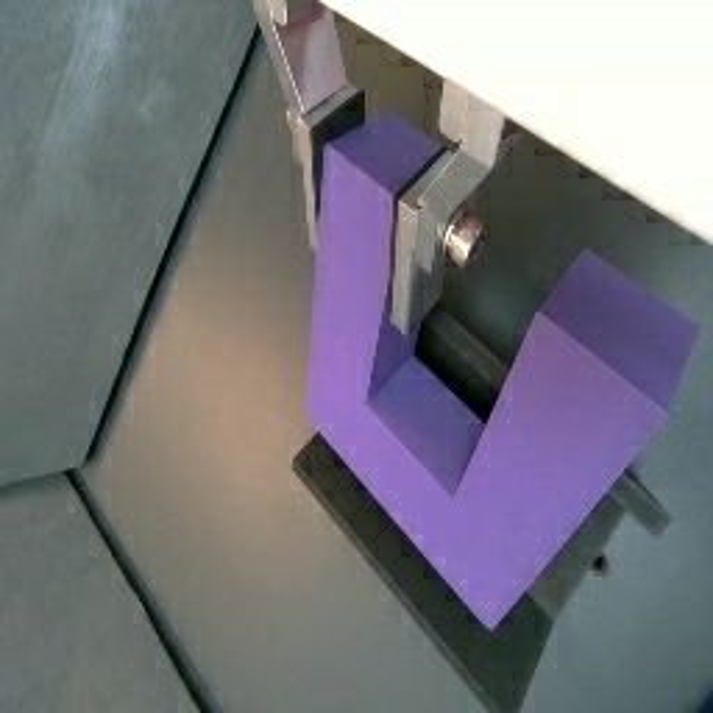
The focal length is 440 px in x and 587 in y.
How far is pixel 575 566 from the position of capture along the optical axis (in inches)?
7.18

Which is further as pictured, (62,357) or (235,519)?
(62,357)

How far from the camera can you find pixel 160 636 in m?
0.28

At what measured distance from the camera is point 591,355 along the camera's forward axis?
0.309 ft

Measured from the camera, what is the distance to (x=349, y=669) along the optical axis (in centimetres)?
23.1

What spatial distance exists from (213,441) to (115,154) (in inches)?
5.63

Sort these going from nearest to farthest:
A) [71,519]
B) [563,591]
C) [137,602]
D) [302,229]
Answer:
[563,591] → [302,229] → [137,602] → [71,519]

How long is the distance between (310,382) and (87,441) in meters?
0.21

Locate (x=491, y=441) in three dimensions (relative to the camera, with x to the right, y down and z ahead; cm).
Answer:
(4.1, 1.8, 12.4)

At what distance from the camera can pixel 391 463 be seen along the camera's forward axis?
0.16m

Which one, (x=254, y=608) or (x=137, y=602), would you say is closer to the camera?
(x=254, y=608)

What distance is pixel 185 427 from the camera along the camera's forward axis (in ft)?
0.92

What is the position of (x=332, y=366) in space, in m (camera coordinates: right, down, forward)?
(-0.006, 0.003, 0.168)

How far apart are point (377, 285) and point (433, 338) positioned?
8.1 cm

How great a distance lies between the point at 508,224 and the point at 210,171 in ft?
0.60

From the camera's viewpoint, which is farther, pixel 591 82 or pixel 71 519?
pixel 71 519

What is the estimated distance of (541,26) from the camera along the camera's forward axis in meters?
0.07

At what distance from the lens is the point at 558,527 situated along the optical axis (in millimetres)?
118

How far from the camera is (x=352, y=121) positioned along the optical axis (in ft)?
0.44

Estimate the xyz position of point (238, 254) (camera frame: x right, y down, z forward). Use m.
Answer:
(-0.068, -0.047, 0.266)

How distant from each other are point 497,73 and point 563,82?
0.01 meters

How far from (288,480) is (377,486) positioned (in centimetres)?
8.7

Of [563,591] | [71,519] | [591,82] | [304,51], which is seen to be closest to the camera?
[591,82]
